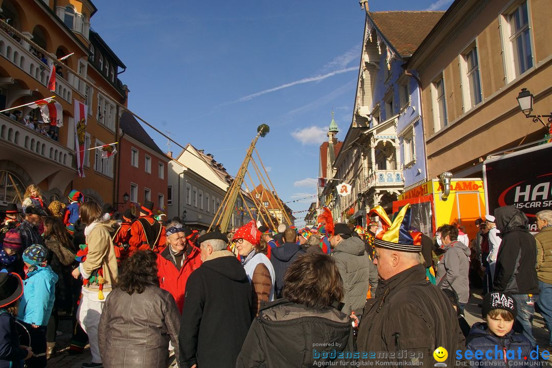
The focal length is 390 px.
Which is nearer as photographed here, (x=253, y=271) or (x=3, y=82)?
(x=253, y=271)

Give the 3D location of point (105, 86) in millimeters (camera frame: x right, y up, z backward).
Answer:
(-9775, 5583, -22562)

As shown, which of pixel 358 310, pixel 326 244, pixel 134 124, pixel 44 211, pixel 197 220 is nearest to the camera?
pixel 358 310

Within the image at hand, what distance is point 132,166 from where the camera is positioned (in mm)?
24875

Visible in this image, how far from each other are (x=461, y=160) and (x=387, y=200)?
9591 mm

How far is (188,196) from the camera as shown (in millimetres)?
35156

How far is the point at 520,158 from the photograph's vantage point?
8.26m

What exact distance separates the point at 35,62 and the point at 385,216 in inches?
589

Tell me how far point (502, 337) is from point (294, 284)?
195cm

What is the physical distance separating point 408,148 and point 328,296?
19540 mm

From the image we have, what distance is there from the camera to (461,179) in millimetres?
12344

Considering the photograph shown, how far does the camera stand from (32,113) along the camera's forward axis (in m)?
14.0

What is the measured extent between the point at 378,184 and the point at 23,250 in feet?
61.3

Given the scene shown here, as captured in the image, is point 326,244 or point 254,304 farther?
point 326,244

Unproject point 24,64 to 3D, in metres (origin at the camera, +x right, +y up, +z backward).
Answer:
(-8.51, 4.05, -13.34)

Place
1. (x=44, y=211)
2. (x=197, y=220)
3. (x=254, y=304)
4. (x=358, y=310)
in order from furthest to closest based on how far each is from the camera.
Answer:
(x=197, y=220)
(x=44, y=211)
(x=358, y=310)
(x=254, y=304)

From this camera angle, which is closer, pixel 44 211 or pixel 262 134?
pixel 44 211

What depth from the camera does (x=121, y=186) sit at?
23.2 metres

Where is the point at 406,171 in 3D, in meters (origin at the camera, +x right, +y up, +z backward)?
(6.91, 0.66, -20.89)

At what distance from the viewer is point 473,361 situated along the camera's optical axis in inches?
116

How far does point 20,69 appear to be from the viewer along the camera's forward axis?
13102 mm

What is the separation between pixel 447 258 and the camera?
5625mm

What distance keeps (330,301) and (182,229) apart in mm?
2697
